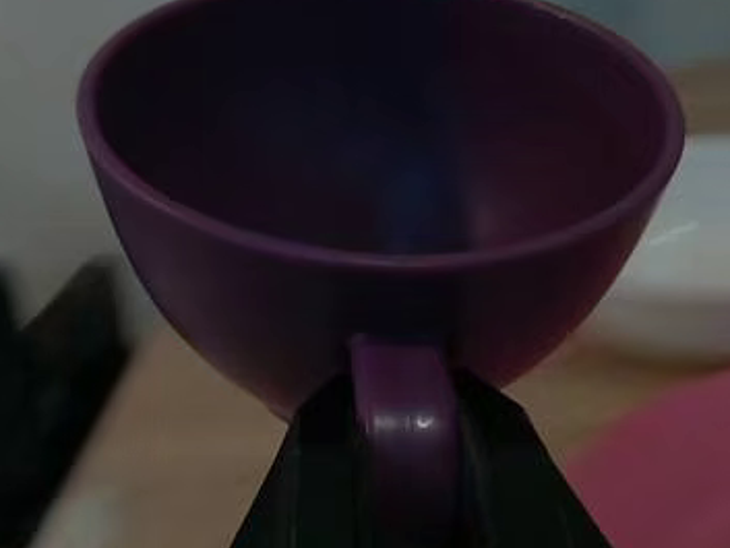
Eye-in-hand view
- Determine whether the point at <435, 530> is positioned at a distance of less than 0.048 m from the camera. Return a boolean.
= false
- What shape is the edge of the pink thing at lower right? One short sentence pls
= Its visible edge is curved, like part of a circle.
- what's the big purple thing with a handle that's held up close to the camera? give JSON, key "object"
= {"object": "cup"}
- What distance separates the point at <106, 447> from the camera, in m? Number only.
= 0.320
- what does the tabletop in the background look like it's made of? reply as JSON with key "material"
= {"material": "wood"}
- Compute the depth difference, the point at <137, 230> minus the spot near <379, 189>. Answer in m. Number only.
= -0.070
